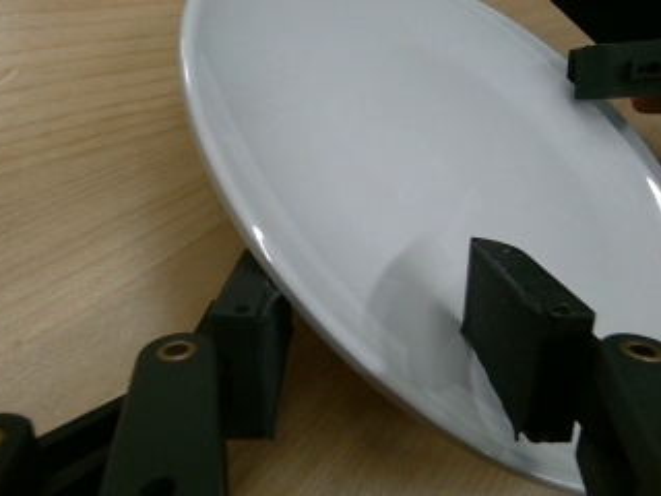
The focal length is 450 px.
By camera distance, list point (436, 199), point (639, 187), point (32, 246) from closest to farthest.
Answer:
point (32, 246)
point (436, 199)
point (639, 187)

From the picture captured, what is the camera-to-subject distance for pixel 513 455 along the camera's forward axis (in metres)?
0.081

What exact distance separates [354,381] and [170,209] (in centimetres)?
7.0

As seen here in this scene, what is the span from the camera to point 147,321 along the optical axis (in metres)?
0.109

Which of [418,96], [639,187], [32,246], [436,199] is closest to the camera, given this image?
[32,246]

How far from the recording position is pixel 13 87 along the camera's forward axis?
0.125 m

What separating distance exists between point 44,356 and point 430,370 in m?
0.083

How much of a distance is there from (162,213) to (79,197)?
0.020 meters

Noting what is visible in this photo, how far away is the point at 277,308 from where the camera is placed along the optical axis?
0.081 m

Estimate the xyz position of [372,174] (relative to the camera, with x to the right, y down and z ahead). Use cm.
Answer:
(1.3, -2.3, 13.9)

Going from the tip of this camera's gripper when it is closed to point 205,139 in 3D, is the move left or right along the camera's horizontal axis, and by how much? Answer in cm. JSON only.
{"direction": "left", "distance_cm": 3.7}

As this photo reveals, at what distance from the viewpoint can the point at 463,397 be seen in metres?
0.092

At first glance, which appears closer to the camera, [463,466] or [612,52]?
[463,466]

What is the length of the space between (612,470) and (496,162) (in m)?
0.138

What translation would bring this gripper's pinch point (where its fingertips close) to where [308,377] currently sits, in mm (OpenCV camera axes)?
(-18, 27, 5)

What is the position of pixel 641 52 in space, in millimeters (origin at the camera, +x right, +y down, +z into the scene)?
(136, -85, 191)

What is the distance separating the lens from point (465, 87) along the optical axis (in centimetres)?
19.7

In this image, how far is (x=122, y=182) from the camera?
0.124 m

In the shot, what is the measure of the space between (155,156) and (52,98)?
32 millimetres

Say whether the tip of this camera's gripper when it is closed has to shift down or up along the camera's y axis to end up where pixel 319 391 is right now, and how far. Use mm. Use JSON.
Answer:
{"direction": "down", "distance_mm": 30}

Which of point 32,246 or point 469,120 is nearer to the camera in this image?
point 32,246

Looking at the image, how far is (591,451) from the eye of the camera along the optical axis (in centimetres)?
7.0

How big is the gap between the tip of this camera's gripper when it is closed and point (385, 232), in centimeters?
1.5

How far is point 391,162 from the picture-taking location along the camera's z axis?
0.151m

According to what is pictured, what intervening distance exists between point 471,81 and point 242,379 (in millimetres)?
179

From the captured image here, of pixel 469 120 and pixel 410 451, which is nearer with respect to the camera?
pixel 410 451

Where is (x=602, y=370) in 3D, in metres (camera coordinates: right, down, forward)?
(0.040, 0.018, 0.065)
